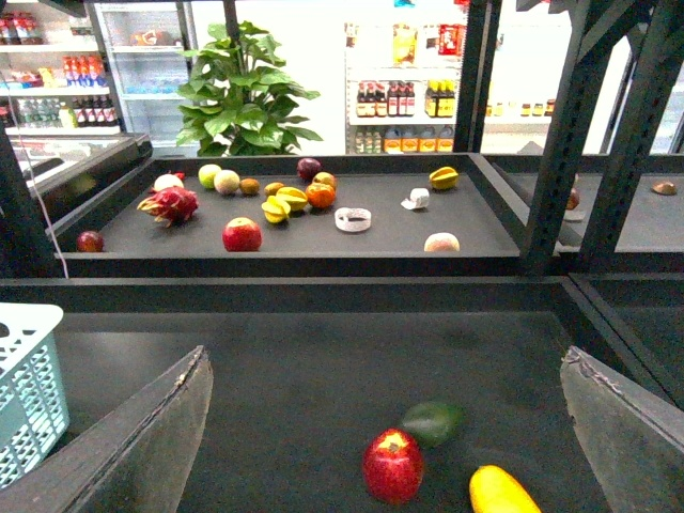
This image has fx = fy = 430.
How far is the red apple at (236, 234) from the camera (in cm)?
101.4
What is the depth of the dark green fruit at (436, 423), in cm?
55.8
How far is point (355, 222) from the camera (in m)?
1.17
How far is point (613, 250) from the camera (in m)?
0.86
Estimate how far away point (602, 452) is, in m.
0.09
